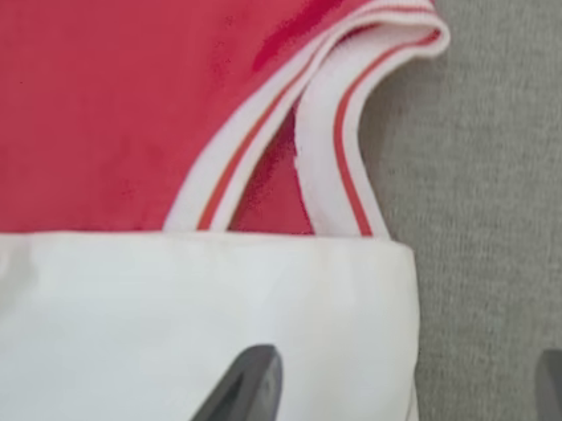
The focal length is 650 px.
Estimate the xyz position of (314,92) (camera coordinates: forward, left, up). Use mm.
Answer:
(170, -9, 29)

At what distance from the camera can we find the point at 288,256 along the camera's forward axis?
0.149 metres

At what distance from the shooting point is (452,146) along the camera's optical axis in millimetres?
179

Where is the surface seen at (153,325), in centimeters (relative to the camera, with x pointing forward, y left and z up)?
(15.5, 2.8, -2.6)

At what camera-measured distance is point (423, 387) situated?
0.161 m

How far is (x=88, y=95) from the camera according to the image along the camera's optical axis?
0.201 meters

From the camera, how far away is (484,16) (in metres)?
0.192

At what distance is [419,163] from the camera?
17.9 centimetres

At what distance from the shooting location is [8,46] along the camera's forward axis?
0.695 feet

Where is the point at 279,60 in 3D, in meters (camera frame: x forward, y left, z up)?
(0.185, 0.000, 0.040)

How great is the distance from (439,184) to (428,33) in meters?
0.040

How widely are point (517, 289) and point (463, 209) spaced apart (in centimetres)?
2.6

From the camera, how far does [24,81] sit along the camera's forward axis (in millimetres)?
207

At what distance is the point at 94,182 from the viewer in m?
0.192
